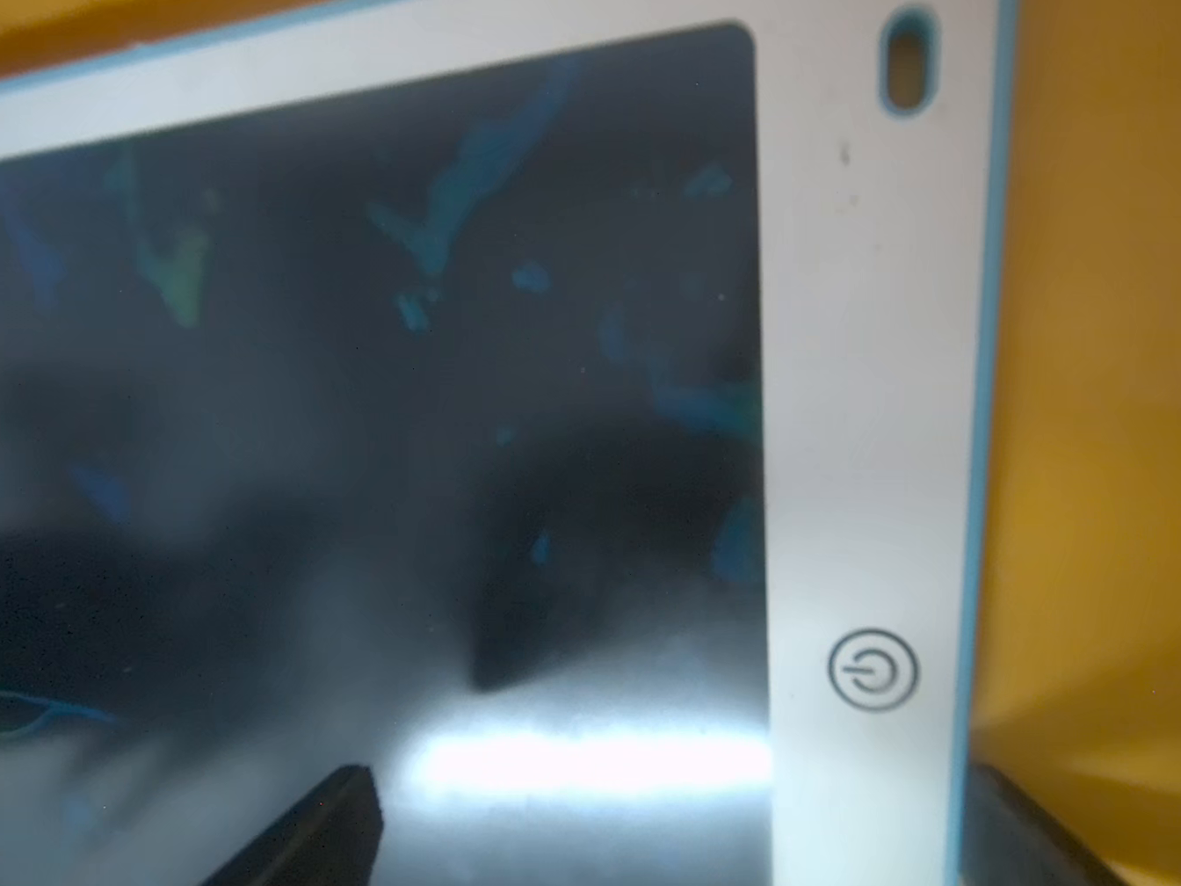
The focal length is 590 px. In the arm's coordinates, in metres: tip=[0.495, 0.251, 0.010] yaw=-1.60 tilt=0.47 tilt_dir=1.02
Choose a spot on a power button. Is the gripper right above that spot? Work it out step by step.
Power button: at (874, 665)
Going straight down, the gripper lands at: (680, 792)
Error right in the image ≈ 0.027 m
Error up in the image ≈ 0.025 m
Image right, in the arm's axes = (cos(yaw), sin(yaw)) = (cos(-1.60), sin(-1.60)) = (-0.029, -1.000)
Image up, in the arm's axes = (-sin(yaw), cos(yaw)) = (1.000, -0.029)
Move = error right * image right + error up * image up = 0.027 * (-0.029, -1.000) + 0.025 * (1.000, -0.029) = (0.024, -0.028) m
Target = tip + move = (0.495, 0.251) + (0.024, -0.028) = (0.519, 0.223) m
Length of the move = sqrt(0.024^2 + (-0.028)^2) = 0.037 m
Lined up (within 0.02 m)? 0.037 >= 0.02, so no
